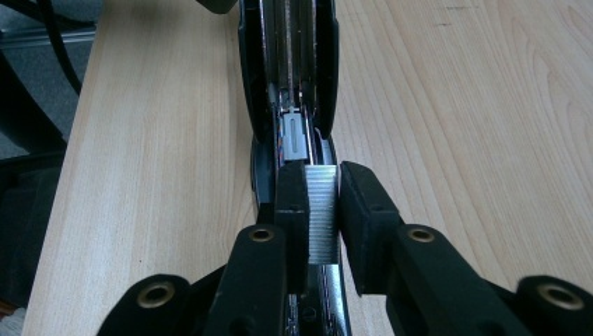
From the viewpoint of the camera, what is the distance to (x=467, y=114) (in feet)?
0.715

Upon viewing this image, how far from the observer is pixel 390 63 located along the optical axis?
0.240 metres

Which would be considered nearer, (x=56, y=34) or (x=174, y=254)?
(x=174, y=254)

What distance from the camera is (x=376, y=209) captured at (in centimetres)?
7.5

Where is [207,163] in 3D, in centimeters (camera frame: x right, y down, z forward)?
(-5.8, -0.3, 20.1)

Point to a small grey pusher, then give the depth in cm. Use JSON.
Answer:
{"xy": [294, 137], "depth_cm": 16.0}

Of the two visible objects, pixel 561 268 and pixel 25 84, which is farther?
pixel 25 84

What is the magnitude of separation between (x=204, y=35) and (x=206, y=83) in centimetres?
5.3

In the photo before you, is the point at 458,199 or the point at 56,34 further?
the point at 56,34

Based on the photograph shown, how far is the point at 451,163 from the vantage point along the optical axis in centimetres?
20.1

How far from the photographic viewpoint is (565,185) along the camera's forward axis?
0.632ft

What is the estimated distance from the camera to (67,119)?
100.3 cm

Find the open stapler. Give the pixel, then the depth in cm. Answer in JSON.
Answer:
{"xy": [291, 84], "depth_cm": 17.0}

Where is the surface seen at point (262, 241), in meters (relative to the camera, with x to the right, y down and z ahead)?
(-0.008, 0.017, 0.068)

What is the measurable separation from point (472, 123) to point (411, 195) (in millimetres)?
75

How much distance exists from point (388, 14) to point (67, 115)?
1132 mm

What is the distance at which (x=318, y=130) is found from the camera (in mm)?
171

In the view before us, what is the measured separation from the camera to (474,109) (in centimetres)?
22.0

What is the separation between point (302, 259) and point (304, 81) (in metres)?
0.118
